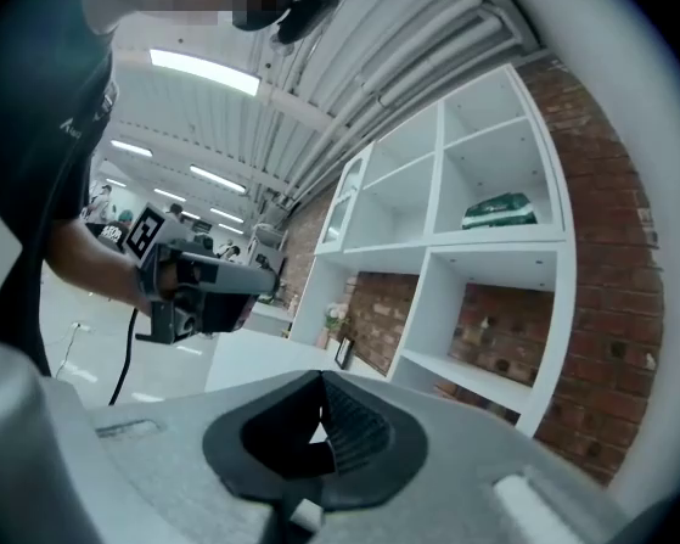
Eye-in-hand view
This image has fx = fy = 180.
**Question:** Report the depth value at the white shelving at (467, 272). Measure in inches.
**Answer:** 17.5 inches

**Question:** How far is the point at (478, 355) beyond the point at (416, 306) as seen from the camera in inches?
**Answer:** 3.3 inches

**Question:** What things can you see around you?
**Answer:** I can see a white shelving unit, a green package, flowers, a picture frame, a brick wall, ceiling lights, and a person holding a gripper device.

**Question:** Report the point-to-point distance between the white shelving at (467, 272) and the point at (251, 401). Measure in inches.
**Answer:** 21.3 inches

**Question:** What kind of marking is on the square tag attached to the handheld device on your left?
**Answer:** A black-and-white blocky marker pattern

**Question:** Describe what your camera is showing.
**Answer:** A wide-angle view over black gripper jaws shows a white shelving unit against a brick wall, with a person in dark clothing holding a handheld device on the left and more people in the bright room behind.

